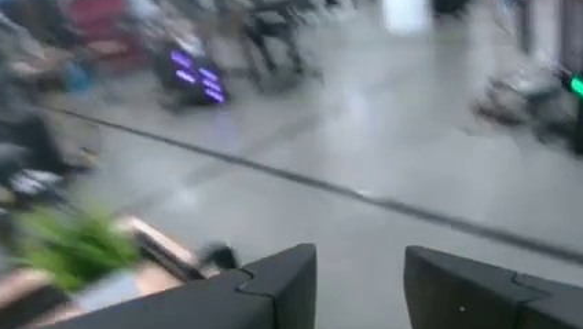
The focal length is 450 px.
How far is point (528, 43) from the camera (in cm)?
311.9
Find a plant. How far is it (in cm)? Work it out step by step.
Pixel: (73, 247)
Endpoints: (75, 291), (82, 212)
Size in pixels = √((82 − 75)² + (291 − 212)²) = 79 px
Real size ≈ 9.2 cm
Depth = focal length × real size / size in pixels = 450 × 9.2 / 79 = 52.4 cm
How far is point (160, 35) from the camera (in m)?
4.51
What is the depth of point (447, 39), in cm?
521.0
